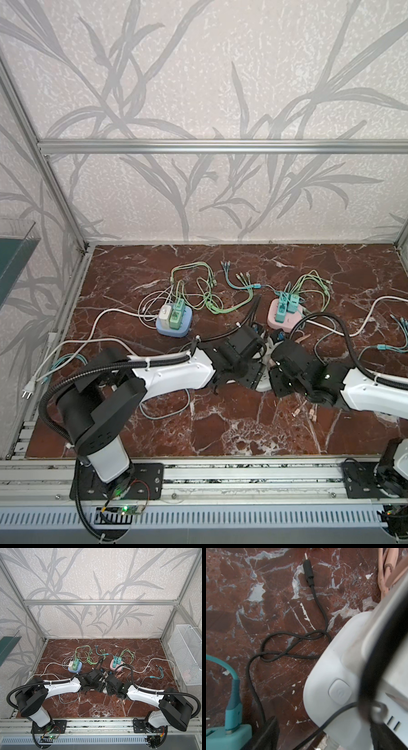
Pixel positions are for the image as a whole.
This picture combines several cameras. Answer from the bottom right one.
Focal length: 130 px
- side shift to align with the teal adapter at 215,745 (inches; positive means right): -3.2
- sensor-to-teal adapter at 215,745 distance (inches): 3.7
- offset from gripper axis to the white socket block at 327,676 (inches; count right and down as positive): +0.1, -1.1
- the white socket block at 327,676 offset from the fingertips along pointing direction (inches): 0.7
